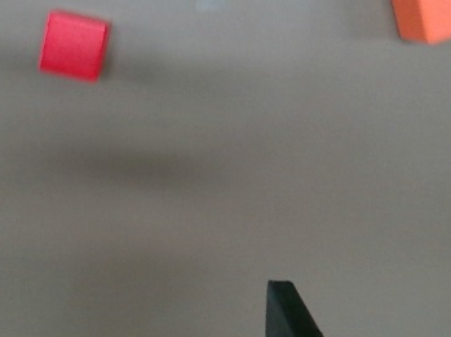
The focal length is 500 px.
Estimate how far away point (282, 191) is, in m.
0.49
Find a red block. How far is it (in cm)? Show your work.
Location: (75, 39)
Opposite edges: (44, 40), (105, 52)
Size in the image = √((105 − 44)² + (52 − 40)²) = 62 px
True size ≈ 5.2 cm
Distance = focal length × true size ÷ size in the image = 500 × 5.2 ÷ 62 = 41.9 cm
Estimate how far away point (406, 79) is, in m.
0.47
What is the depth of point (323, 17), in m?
0.45
